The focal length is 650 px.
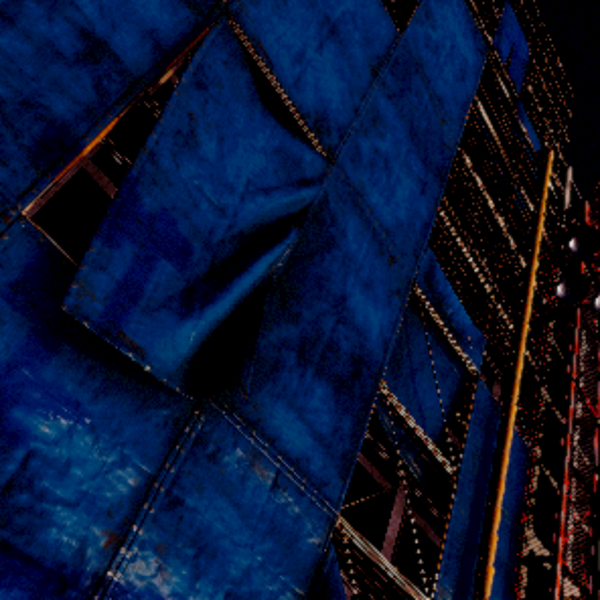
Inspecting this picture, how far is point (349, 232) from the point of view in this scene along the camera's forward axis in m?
16.9

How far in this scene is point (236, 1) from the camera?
16270 mm

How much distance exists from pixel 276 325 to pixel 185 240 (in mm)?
2638

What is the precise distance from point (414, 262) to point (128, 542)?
40.2 feet

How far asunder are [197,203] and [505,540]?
13339mm

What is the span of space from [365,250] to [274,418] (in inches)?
245

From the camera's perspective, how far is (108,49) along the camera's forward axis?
12695 millimetres

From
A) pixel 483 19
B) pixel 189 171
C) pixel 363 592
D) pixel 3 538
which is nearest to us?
pixel 3 538

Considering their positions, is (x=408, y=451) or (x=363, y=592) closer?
(x=363, y=592)

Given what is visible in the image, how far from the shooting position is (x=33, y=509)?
28.3 ft

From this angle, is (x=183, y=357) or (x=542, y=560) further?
(x=542, y=560)

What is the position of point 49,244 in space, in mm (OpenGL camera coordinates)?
(-3678, 719, -10356)

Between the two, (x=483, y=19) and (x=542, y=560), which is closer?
(x=542, y=560)

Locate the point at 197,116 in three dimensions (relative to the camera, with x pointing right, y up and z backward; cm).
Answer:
(-188, 333, -1351)

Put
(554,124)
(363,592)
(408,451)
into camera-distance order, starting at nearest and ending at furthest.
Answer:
(363,592)
(408,451)
(554,124)

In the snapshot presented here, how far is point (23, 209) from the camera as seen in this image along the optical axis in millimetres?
10323

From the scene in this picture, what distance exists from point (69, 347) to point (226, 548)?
4.13 meters

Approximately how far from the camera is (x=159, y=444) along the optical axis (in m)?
10.5

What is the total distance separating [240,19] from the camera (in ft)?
53.0

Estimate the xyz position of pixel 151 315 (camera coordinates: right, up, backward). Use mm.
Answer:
(-2332, -322, -10689)

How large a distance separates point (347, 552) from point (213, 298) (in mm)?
5930

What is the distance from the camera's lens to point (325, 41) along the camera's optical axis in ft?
62.2

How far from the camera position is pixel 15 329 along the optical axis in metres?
9.43
